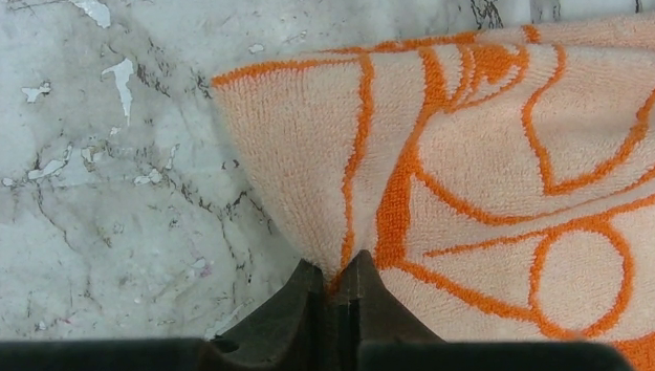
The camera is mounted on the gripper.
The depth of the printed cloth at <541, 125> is 15.6 cm.
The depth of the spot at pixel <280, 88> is 14.1 cm.
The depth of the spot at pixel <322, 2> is 16.1 cm.
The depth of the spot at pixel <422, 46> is 14.8 cm.
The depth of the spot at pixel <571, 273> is 16.0 cm.
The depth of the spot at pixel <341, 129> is 14.2 cm.
